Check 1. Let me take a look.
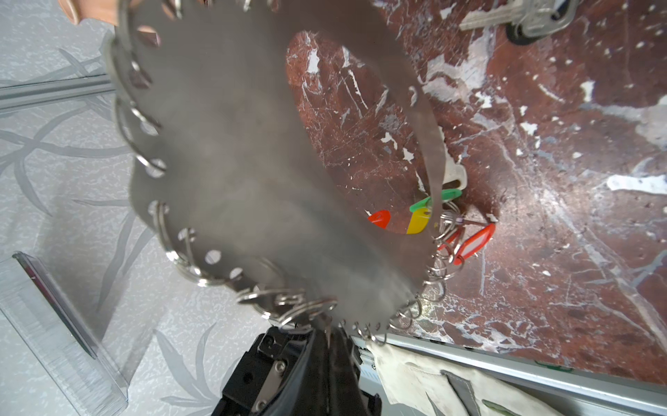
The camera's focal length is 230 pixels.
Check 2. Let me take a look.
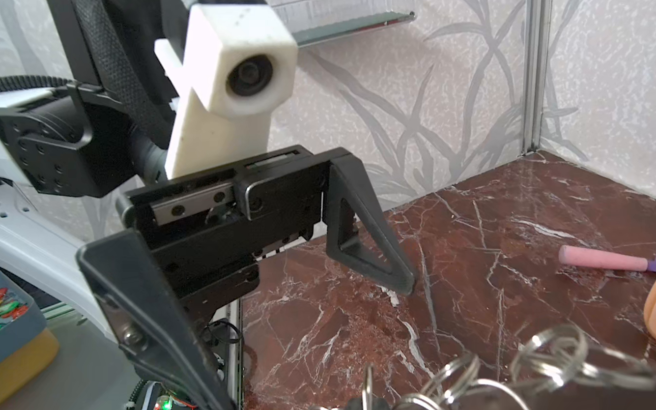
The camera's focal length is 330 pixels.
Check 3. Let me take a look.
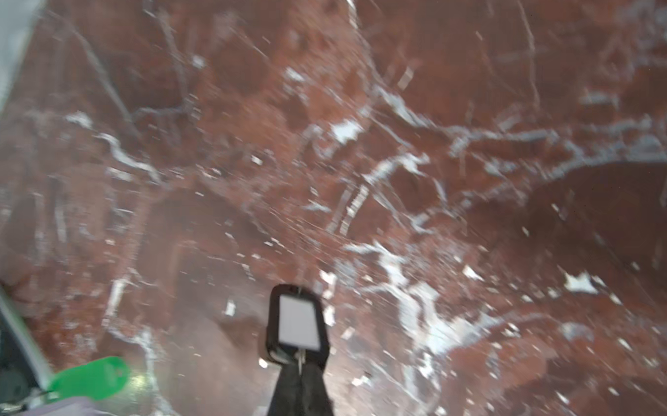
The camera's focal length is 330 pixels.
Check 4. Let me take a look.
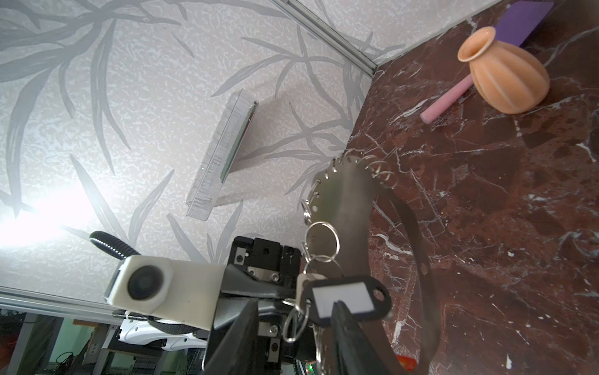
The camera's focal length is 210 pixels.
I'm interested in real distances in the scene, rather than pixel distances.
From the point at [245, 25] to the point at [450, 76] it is 56.8 cm.
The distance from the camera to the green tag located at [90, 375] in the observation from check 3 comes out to 20.8 cm.
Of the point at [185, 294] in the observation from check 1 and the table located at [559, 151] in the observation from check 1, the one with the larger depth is the point at [185, 294] in the observation from check 1.
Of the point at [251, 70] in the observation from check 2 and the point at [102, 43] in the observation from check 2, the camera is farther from the point at [102, 43] in the observation from check 2.
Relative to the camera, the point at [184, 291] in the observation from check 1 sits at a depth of 65.9 cm.
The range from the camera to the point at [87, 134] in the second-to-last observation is 36.1 cm.
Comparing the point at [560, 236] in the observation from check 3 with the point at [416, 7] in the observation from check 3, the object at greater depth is the point at [416, 7] in the observation from check 3.
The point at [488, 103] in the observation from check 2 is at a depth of 73.5 cm.
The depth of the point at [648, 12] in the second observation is 47.5 cm.
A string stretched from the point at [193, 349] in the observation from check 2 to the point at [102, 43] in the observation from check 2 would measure 15.8 cm.
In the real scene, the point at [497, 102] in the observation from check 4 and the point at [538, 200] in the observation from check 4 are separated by 13.3 cm, point to point.
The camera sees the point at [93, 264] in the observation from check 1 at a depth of 56.2 cm.
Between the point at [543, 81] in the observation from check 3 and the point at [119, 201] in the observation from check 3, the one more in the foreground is the point at [543, 81] in the observation from check 3.
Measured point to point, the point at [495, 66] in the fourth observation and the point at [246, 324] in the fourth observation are 37.8 cm apart.
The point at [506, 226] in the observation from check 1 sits 18.7 cm from the camera.
